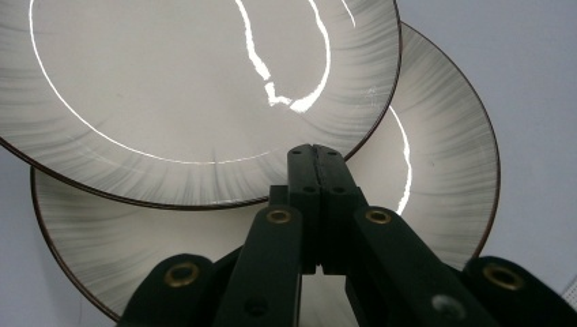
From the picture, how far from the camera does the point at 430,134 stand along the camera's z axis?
0.460ft

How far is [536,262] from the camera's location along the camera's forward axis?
0.132m

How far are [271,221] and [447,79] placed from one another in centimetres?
11.8

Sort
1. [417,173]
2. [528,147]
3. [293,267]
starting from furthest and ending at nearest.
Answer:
[528,147] > [417,173] > [293,267]

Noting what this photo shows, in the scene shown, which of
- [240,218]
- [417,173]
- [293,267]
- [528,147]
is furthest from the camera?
[528,147]

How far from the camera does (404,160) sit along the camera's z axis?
0.473 feet

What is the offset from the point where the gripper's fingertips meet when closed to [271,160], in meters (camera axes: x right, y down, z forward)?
(-0.017, -0.008, 0.028)

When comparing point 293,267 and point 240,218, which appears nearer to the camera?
point 293,267

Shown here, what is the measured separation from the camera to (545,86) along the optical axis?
0.638 feet

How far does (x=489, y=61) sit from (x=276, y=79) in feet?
0.501

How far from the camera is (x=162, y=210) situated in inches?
4.46

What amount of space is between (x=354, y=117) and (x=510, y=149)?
9.4 centimetres

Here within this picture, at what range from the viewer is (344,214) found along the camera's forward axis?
0.247 ft

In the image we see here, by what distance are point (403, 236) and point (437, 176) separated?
0.271 feet

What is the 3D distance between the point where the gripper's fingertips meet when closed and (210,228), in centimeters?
4.3

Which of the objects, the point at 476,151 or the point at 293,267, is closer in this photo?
the point at 293,267

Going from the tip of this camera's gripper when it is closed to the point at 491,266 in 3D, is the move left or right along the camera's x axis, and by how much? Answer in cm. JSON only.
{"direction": "right", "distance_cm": 3.2}

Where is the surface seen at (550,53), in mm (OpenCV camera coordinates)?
(191, -79, 214)

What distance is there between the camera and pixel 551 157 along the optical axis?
163 millimetres

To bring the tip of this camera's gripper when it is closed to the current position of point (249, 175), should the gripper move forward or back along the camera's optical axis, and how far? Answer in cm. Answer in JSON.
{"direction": "forward", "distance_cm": 1.9}

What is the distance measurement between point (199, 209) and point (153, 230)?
0.018 m

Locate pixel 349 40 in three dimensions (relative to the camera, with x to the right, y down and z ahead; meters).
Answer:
(0.034, -0.069, 0.166)

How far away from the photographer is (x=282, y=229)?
2.61 inches

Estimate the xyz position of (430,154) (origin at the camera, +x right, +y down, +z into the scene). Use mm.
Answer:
(67, -4, 138)

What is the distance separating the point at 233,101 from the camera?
0.534 ft

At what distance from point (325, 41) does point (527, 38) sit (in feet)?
0.550
